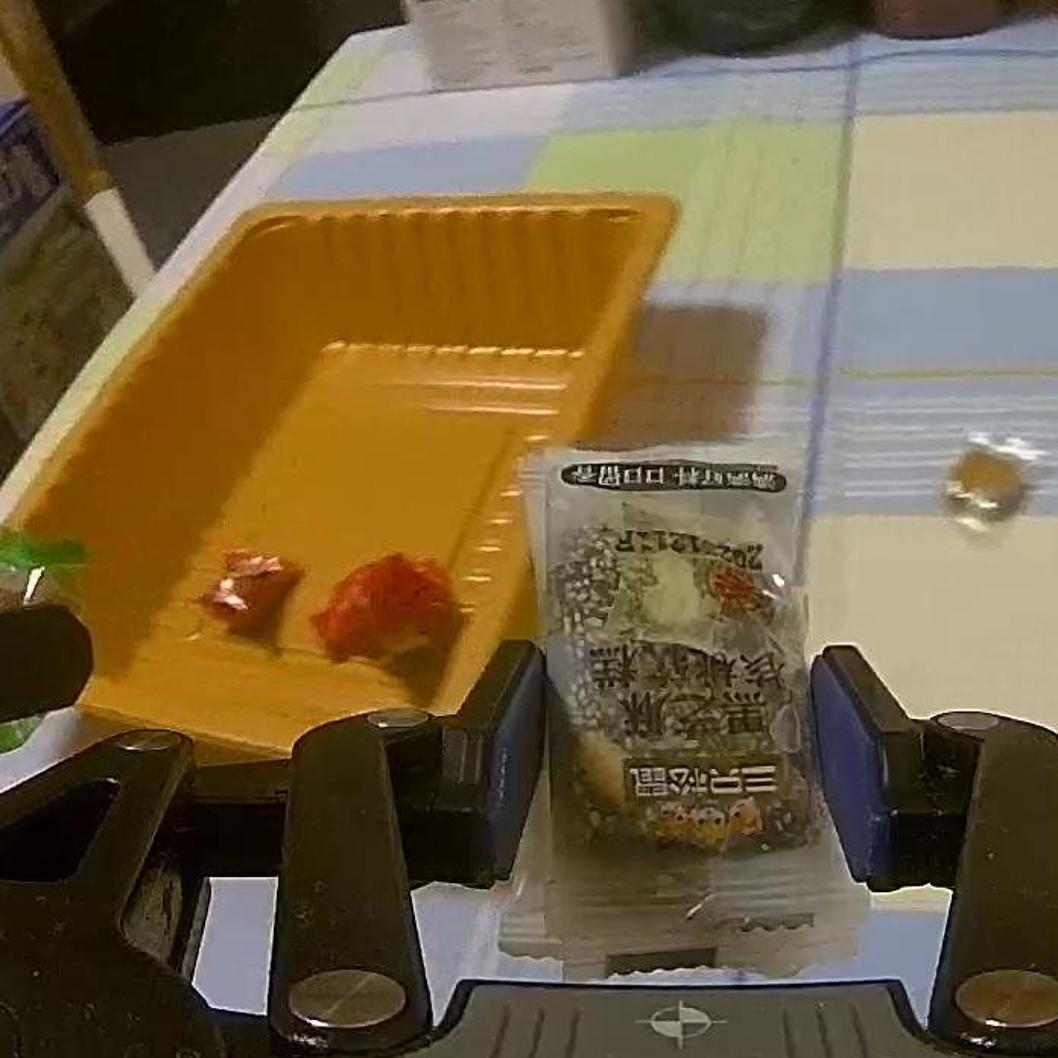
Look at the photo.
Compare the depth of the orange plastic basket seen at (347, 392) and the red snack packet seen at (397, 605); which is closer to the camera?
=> The red snack packet.
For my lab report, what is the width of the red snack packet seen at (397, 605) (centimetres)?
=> 3.1 cm.
